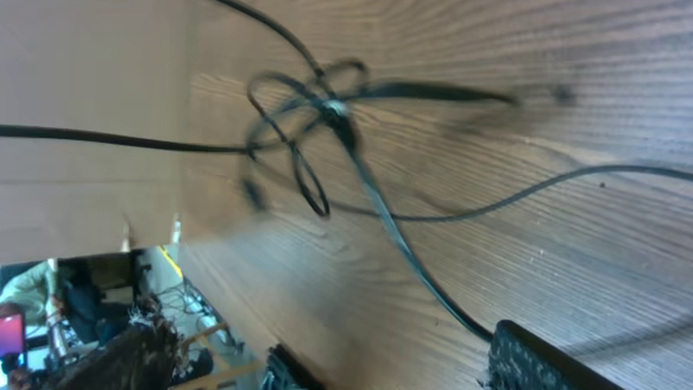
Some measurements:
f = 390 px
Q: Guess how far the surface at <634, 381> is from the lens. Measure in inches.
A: Approximately 10.5 in
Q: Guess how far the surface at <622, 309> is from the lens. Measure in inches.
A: Approximately 10.6 in
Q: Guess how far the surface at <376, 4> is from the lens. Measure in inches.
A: Approximately 16.3 in
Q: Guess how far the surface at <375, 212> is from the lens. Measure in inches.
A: Approximately 16.9 in
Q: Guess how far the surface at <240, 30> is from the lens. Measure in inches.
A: Approximately 24.3 in
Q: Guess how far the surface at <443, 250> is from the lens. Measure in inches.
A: Approximately 14.5 in
